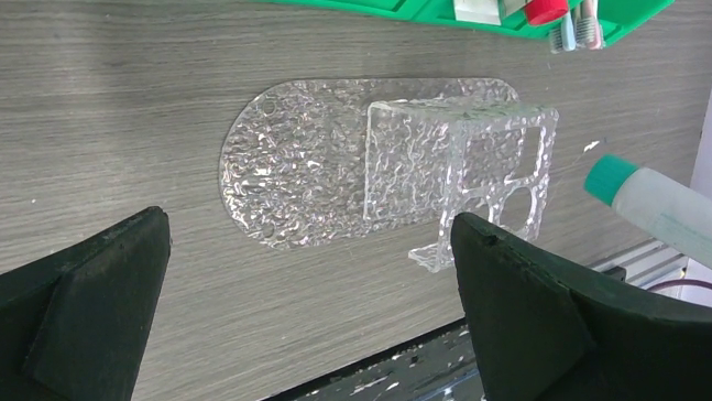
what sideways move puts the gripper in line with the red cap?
It's 15.7 centimeters right.

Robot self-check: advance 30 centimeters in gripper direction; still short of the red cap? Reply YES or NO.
NO

